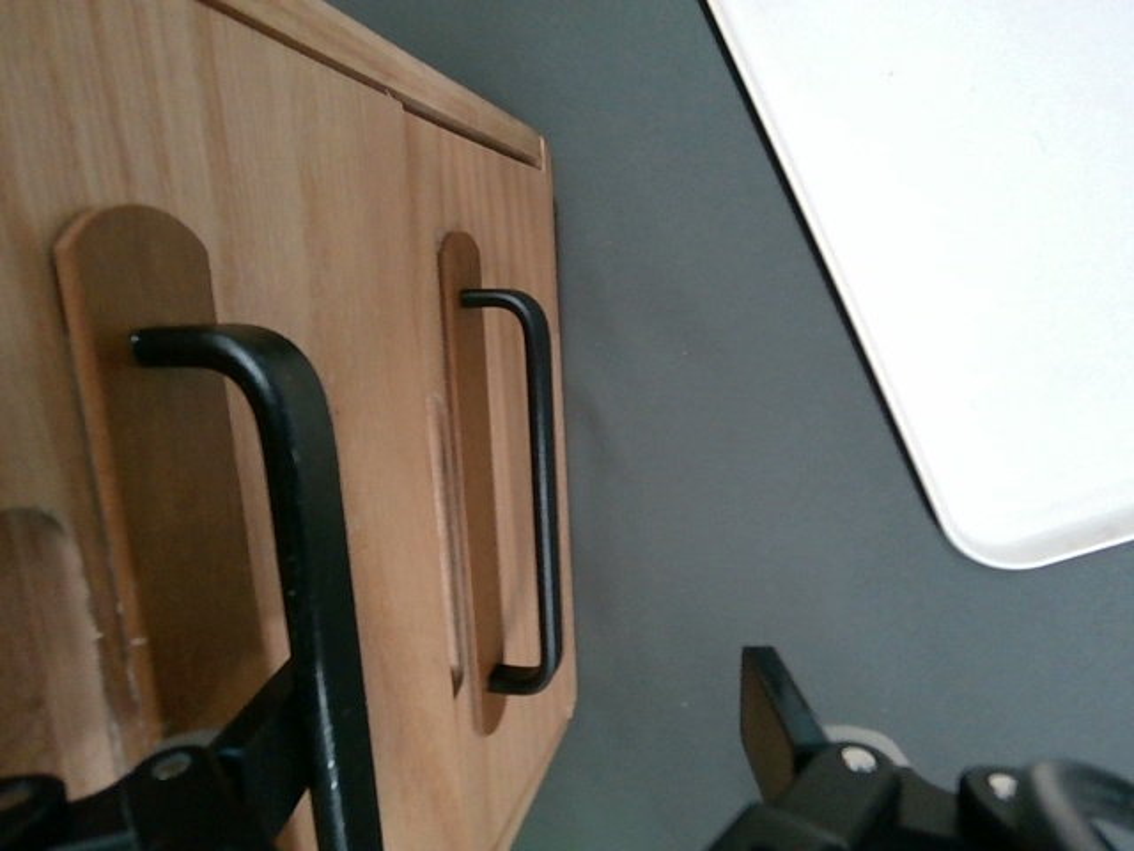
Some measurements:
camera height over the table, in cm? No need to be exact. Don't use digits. thirty-eight centimetres
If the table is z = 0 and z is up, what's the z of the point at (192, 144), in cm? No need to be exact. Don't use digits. twenty-six centimetres
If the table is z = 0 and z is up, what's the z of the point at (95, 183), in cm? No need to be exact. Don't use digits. twenty-eight centimetres
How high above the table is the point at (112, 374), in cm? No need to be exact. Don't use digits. twenty-eight centimetres
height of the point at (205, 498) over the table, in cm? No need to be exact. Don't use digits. twenty-seven centimetres
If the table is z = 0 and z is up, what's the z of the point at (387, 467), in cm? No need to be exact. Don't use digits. twenty centimetres
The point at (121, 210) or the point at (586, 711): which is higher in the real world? the point at (121, 210)
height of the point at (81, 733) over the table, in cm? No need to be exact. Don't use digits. thirty centimetres
